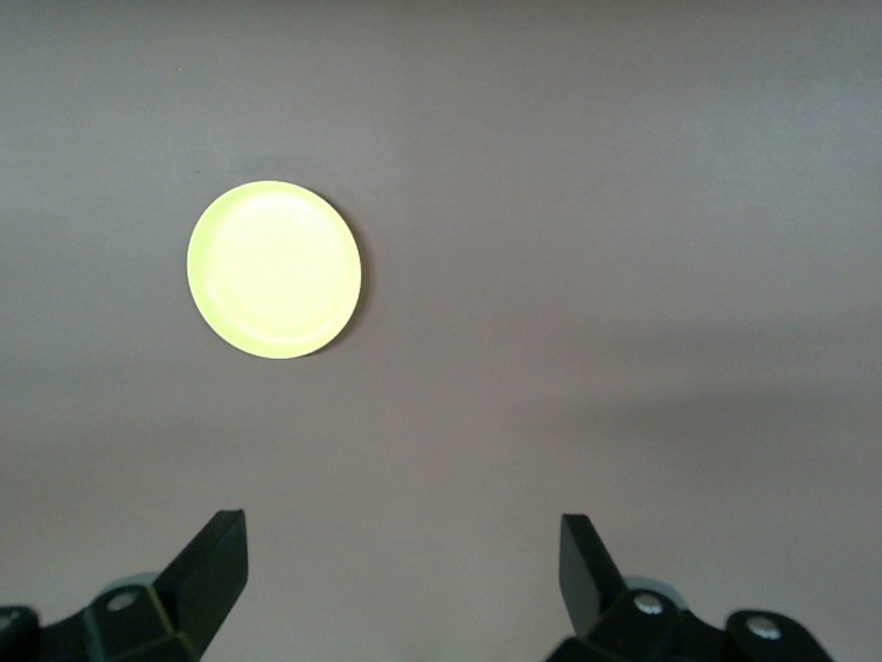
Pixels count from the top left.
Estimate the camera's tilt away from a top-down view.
10 degrees

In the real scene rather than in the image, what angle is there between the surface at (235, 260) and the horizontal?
2 degrees

